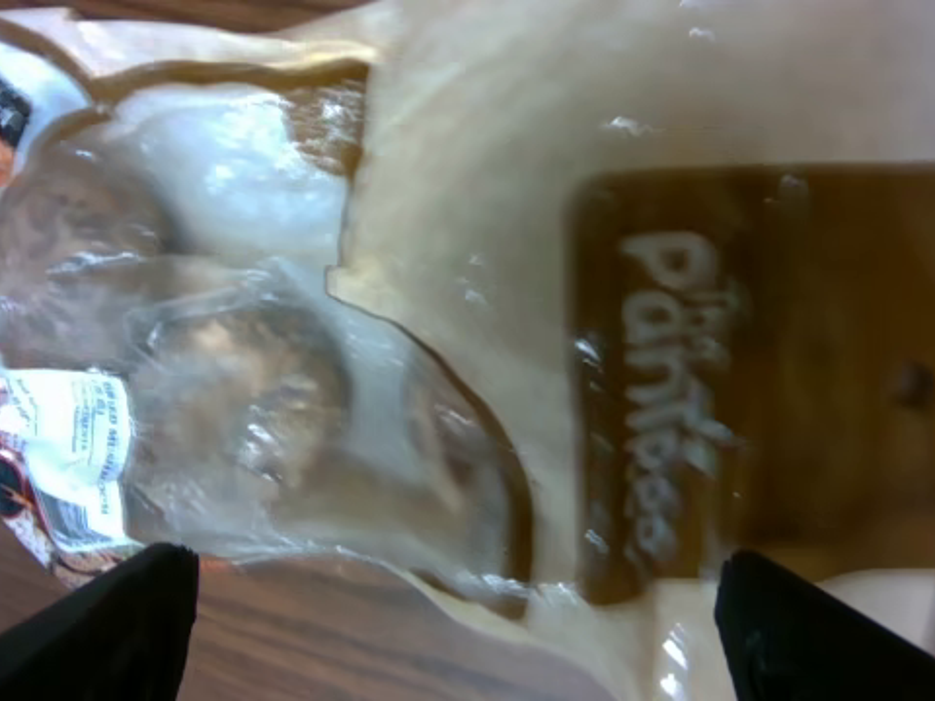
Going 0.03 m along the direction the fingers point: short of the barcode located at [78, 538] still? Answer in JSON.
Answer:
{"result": true}
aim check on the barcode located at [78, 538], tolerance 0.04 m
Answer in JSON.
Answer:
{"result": false}
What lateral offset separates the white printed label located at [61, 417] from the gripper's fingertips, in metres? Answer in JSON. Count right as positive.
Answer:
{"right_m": -0.092}
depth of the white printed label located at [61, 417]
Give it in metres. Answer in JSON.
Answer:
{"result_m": 0.144}
